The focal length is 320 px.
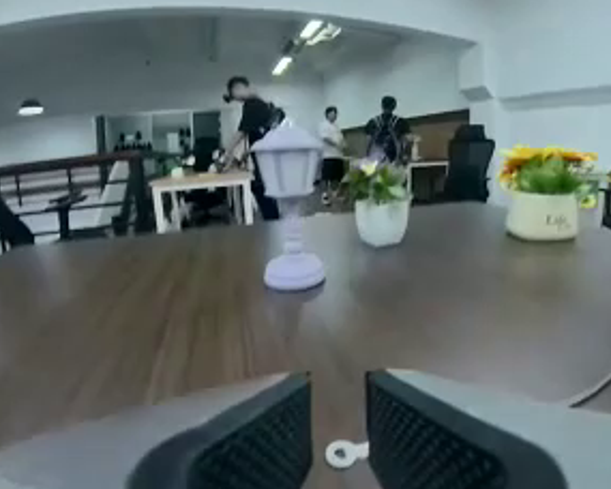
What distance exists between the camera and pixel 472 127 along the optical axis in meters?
2.78

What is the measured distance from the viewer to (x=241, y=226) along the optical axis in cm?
71.8

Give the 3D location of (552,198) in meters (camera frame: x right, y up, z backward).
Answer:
(0.407, 0.068, -0.445)

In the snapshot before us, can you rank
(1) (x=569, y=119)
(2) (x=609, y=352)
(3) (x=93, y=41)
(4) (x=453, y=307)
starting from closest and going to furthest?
1. (2) (x=609, y=352)
2. (4) (x=453, y=307)
3. (1) (x=569, y=119)
4. (3) (x=93, y=41)

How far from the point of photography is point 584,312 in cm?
25.1

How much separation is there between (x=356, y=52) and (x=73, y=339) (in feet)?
17.46

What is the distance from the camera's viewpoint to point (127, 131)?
457.6 centimetres

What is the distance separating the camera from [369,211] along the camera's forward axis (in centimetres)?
49.1

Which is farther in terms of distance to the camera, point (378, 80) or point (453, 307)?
point (378, 80)

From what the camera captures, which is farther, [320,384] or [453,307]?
[453,307]

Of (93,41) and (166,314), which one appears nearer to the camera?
(166,314)

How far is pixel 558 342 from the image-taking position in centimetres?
22.0

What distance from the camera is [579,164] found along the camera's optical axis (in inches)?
16.64

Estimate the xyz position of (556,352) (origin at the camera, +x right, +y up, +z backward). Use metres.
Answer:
(0.193, -0.090, -0.208)

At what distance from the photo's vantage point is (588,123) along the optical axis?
2068mm

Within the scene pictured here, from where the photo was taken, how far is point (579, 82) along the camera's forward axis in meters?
1.97

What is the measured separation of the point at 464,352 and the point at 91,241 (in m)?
0.73

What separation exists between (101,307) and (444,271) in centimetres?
42.0

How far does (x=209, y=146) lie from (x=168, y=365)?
3.39m

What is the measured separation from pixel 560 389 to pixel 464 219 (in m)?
0.53

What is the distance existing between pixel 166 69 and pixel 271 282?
523.2cm

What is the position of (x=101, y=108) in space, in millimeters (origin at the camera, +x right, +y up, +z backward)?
(-3147, 1994, -4256)

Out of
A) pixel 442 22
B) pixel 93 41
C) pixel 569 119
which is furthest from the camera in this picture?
pixel 93 41
